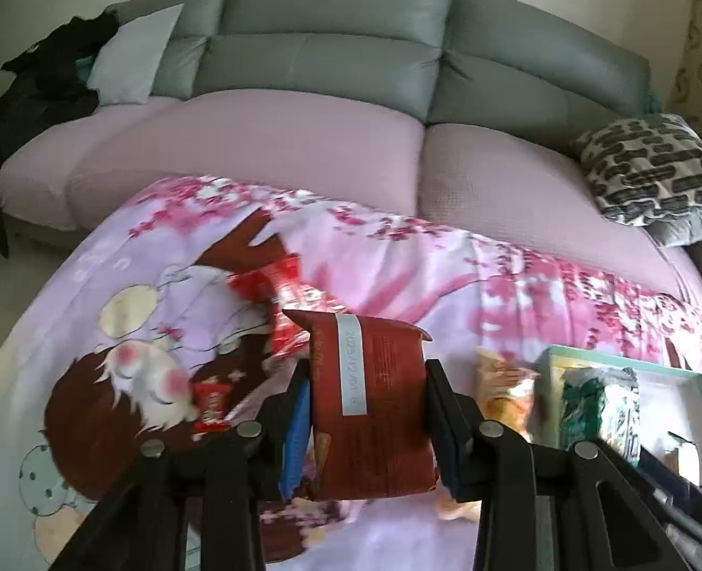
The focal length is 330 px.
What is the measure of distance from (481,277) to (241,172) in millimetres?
376

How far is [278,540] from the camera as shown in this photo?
15.7 centimetres

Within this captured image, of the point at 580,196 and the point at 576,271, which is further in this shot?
the point at 580,196

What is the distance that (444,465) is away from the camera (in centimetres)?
7.7

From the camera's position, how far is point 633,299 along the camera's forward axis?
0.348 m

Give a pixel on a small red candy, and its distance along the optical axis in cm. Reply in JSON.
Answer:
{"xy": [211, 401], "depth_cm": 21.7}

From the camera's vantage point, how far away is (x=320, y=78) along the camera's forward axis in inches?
31.44

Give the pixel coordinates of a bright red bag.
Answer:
[282, 302]

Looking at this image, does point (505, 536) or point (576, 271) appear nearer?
point (505, 536)

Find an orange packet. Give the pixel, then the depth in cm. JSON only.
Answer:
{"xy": [506, 388], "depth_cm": 21.0}

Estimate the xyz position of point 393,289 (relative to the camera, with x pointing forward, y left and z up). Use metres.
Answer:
(0.313, -0.040, -0.004)

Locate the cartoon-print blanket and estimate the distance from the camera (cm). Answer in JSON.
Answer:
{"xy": [117, 334], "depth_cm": 23.1}

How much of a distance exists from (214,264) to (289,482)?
26.6 centimetres

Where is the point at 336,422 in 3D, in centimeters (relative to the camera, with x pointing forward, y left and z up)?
(9.9, 0.5, -4.4)

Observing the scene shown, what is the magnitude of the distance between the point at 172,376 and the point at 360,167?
428 millimetres

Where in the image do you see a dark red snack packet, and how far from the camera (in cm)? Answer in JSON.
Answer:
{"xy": [370, 409], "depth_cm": 10.2}

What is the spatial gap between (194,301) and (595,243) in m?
0.574

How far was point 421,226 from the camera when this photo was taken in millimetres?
389

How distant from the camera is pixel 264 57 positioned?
80.0cm

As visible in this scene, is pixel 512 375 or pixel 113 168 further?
pixel 113 168

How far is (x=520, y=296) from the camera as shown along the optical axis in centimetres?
32.6

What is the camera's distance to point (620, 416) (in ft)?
0.545
